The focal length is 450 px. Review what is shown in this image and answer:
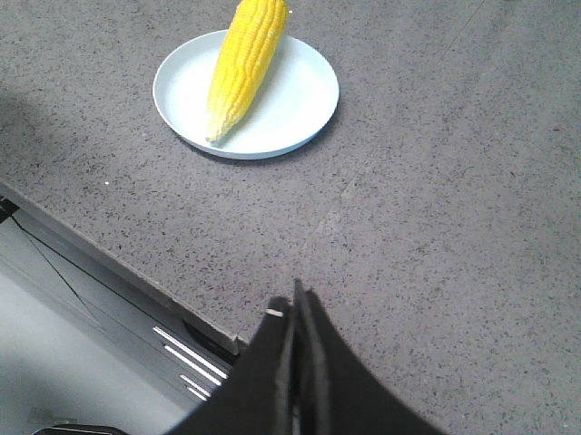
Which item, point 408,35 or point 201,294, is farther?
point 408,35

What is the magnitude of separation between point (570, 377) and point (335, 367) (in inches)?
12.67

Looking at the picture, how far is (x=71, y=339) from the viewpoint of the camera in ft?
3.533

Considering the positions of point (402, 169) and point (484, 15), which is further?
point (484, 15)

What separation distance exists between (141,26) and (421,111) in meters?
0.334

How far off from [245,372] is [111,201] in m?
0.338

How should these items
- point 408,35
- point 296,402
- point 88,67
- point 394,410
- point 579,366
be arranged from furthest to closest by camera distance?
point 408,35, point 88,67, point 579,366, point 296,402, point 394,410

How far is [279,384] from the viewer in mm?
74

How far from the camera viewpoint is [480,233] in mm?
385

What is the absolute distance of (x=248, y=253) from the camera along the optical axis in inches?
14.22

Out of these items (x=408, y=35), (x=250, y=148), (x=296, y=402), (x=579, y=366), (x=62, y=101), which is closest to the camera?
(x=296, y=402)

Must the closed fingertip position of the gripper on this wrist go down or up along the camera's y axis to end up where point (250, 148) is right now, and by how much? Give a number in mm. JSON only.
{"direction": "up", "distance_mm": 87}

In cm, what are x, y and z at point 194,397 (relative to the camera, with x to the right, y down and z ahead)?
(-18.4, 37.8, 89.2)

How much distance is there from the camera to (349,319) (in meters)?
0.334

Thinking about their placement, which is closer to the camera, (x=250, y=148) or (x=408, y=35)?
(x=250, y=148)

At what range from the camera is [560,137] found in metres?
0.458

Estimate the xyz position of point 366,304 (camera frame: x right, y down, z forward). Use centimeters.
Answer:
(6.0, 7.5, 34.2)

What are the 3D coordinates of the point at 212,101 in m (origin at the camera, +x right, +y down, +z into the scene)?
(-0.069, -0.098, 0.415)

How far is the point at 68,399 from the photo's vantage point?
1007 millimetres

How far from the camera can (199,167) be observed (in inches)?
16.14

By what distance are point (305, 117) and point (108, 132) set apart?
19.0cm

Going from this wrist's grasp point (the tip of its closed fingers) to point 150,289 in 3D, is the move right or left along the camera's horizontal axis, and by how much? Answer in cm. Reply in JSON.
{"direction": "left", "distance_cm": 11.1}

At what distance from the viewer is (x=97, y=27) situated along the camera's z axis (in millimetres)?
518

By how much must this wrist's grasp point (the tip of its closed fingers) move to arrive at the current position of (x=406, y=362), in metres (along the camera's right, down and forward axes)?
(0.081, 0.079, 0.202)

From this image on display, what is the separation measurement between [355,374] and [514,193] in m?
0.390

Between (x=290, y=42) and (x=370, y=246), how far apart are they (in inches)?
10.09

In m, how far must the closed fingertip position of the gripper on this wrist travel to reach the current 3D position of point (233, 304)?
0.226
